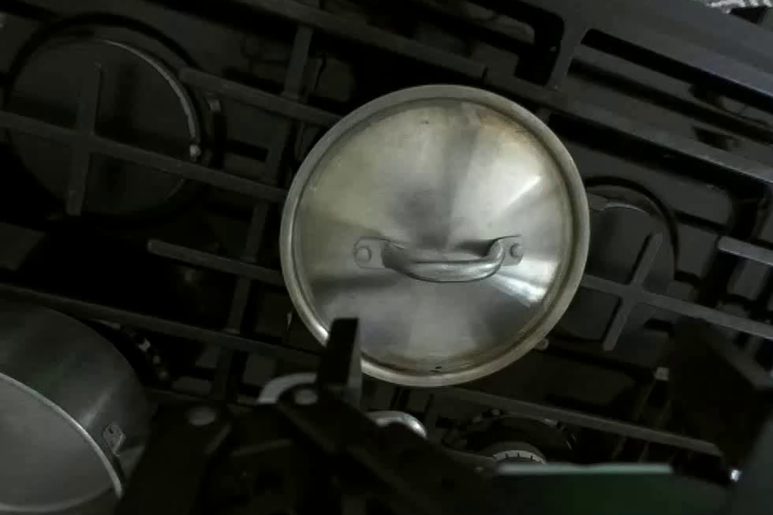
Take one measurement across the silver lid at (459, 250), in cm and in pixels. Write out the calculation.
Actual size ≈ 19.5 cm
Edges: (311, 148), (559, 320)
Apparent size = √((559 − 311)² + (320 − 148)²) = 302 px
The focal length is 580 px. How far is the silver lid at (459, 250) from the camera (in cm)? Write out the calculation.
Distance = focal length × actual size ÷ apparent size = 580 × 19.5 ÷ 302 = 37.5 cm
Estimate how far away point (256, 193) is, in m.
0.341
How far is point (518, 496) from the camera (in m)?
0.084
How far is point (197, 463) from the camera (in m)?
0.095
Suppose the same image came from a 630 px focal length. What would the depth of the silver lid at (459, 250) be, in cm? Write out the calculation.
Distance = focal length × actual size ÷ apparent size = 630 × 19.5 ÷ 302 = 40.7 cm
